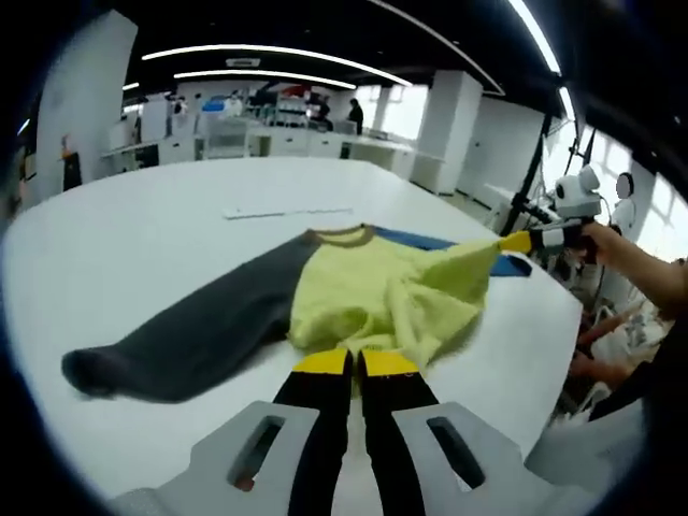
**Hey, which is nearer the camera, the thin pale strip at pixel (285, 212) or the spot at (224, 404)? Tell me briefly.**
The spot at (224, 404), it seems.

**Which is at a greater distance from the camera, the spot at (380, 120) or the grey sleeve at pixel (183, 333)? Answer in a sentence.**
I'd go with the spot at (380, 120).

**how about the spot at (269, 216), is it farther than 9.9 in from the camera**
yes

**What's the 3D distance the grey sleeve at pixel (183, 333) to the thin pale strip at pixel (285, 212)? Give it in inches. A rough figure will do. Tell me briefly.**
Around 13 in.

**Which is the more distant of the spot at (342, 102) and the spot at (367, 231)? Answer in a sentence.**
The farther one is the spot at (342, 102).

**For the spot at (361, 86) and the spot at (430, 140), which is farther from the camera? Tell me briefly.**
The spot at (361, 86), by depth.

